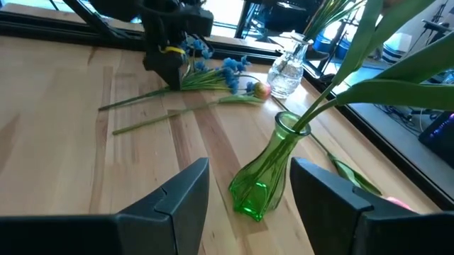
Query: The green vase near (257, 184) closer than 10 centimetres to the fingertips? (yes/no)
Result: No.
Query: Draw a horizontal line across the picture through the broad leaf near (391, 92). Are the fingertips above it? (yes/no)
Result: No.
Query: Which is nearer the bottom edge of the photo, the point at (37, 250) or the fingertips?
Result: The point at (37, 250) is nearer the bottom of the photo than the fingertips.
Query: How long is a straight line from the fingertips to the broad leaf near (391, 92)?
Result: Close to 3.7 inches.
